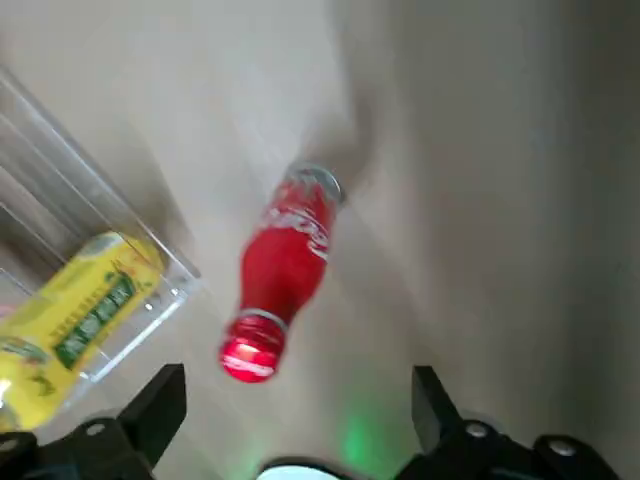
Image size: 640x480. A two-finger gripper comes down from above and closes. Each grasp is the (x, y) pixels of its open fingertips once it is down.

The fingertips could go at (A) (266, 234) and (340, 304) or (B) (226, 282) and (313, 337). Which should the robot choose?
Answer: B

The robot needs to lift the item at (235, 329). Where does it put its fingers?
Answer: [[219, 292], [315, 326]]

